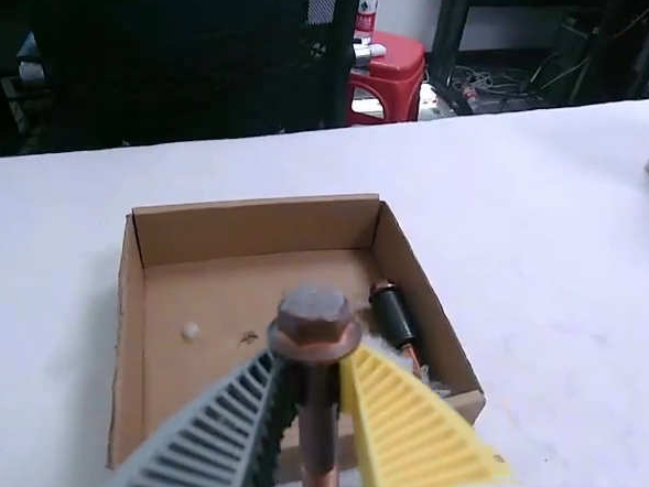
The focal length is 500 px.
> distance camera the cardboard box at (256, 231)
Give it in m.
0.327 m
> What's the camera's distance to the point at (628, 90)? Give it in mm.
1536 mm
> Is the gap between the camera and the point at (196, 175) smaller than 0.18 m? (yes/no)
no
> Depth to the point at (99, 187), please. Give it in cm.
37.7 cm
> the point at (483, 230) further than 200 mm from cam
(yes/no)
yes
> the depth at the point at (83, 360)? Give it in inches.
10.7 in
